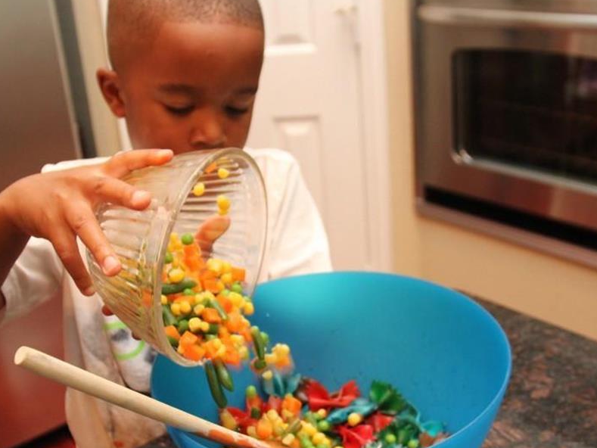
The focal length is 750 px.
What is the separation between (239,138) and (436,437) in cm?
41

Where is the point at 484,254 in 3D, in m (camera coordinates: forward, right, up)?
(1.99, 0.50, -0.08)

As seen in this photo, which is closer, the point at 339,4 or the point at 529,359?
the point at 529,359

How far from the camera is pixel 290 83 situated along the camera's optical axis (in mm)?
2066

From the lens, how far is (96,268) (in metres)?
0.60

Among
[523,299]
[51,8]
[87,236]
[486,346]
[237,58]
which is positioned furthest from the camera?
[523,299]

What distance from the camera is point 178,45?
32.7 inches

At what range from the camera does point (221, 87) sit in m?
0.84

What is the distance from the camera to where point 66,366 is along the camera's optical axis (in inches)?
18.9

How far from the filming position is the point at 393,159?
83.9 inches

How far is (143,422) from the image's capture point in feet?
2.94

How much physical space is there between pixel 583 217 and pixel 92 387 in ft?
4.72

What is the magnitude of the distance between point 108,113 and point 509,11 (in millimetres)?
1022

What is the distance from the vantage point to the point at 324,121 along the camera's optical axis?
2.11 meters

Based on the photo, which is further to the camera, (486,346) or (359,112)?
(359,112)

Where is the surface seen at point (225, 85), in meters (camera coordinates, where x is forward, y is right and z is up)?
(0.85, -0.08, 0.16)

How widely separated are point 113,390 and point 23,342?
1.36 m

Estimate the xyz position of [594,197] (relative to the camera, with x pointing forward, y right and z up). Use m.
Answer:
(1.66, 0.67, 0.06)

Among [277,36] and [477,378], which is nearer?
[477,378]

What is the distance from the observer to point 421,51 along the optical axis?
192cm

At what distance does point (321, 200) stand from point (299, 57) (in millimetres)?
434

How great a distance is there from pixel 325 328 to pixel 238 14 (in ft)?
1.22

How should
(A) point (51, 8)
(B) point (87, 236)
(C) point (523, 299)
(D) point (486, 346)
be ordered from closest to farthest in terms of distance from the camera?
(B) point (87, 236) < (D) point (486, 346) < (A) point (51, 8) < (C) point (523, 299)
